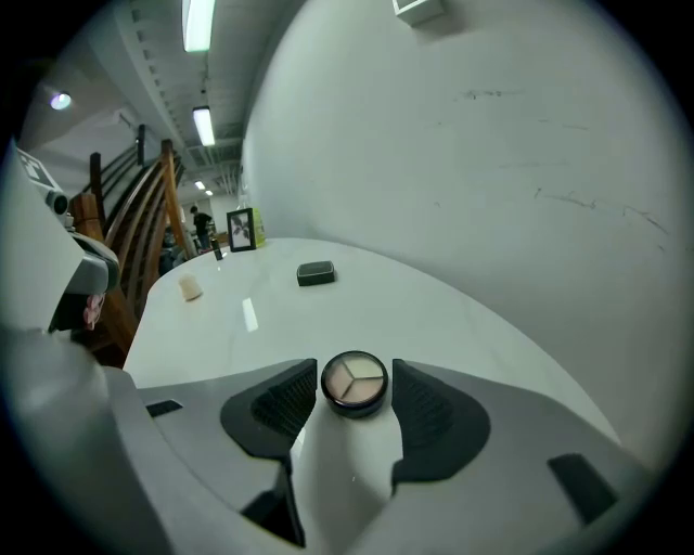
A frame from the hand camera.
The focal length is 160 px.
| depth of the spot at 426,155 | 9 inches |
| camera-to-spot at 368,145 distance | 13 inches |
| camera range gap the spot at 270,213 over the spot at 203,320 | 45 inches |
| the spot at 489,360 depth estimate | 5 inches |
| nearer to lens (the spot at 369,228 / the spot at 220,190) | the spot at 369,228 |
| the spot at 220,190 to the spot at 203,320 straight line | 186 inches |
